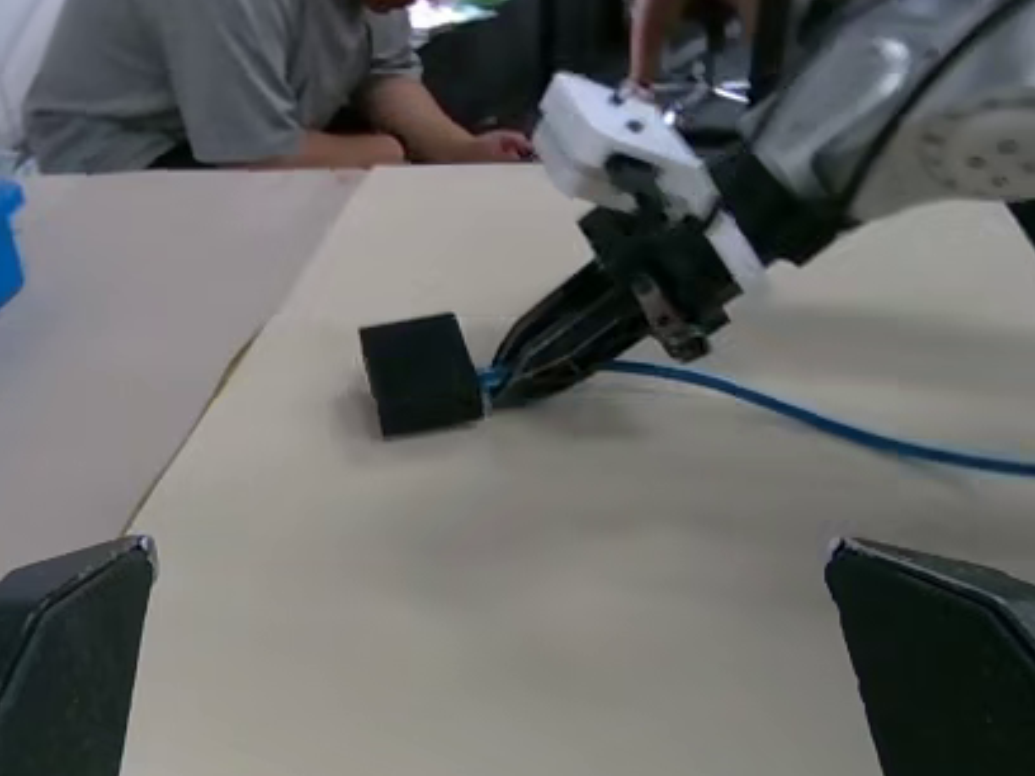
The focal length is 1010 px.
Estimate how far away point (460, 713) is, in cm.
29.6
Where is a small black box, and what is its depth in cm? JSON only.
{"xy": [419, 366], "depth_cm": 42.9}
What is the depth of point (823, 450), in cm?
38.8
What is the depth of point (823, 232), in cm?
36.8
